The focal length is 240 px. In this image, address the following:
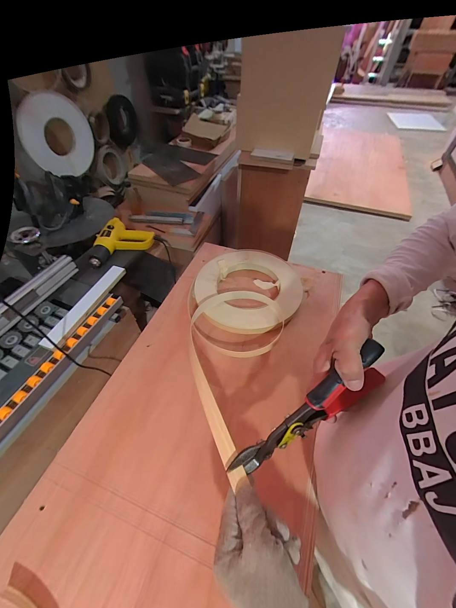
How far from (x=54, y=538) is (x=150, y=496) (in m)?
0.13

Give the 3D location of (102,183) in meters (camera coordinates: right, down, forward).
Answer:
(-0.760, -0.729, 1.463)

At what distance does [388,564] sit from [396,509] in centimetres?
6.2

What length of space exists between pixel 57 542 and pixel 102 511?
0.198 ft

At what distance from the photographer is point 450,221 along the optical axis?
346mm

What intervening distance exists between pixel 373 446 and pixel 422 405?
0.08 meters

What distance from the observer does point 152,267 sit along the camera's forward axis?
47.71 inches

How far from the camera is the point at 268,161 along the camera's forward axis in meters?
1.25

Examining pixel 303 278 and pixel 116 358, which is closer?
pixel 303 278

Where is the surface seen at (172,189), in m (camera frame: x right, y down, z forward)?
(-0.311, -0.641, 1.357)

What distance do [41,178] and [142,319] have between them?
832 mm

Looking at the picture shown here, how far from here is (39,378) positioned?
2.238 feet

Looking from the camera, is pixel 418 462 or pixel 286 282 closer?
pixel 418 462

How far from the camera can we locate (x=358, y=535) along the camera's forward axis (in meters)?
0.26

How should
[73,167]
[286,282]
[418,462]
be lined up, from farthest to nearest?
[73,167] > [286,282] > [418,462]

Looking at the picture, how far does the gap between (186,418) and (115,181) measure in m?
1.72

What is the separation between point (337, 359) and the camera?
278 millimetres

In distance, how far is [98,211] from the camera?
1.22 meters

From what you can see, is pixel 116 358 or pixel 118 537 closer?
pixel 118 537

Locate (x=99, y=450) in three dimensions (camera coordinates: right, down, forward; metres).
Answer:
(-0.207, 0.236, 0.390)

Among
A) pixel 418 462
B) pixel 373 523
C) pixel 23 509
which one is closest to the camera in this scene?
pixel 418 462

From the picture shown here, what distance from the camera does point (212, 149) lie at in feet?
5.44

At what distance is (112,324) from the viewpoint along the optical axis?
0.90m
